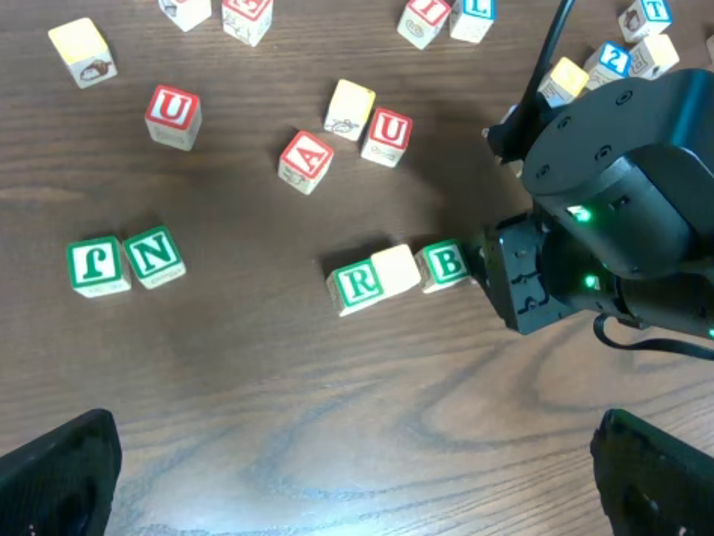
Any idea how wide the pale block located at (353, 98) is?
Answer: 1.2 inches
hey which is further back, the green-lettered block located at (153, 254) or the pale block located at (353, 98)
Answer: the pale block
